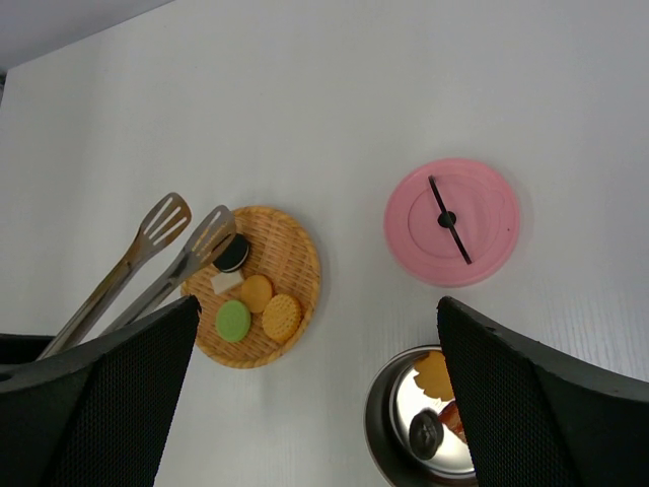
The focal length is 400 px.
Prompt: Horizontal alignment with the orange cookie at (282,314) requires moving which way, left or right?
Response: Looks like left.

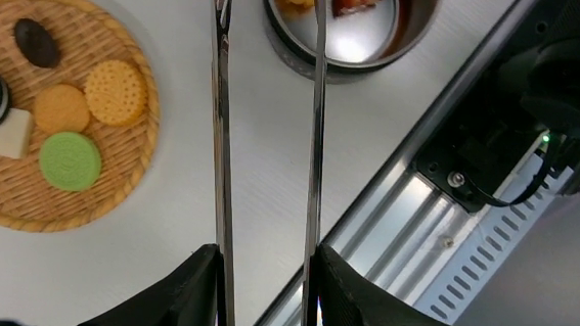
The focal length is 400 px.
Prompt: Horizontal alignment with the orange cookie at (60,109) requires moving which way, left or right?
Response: Looks like left.

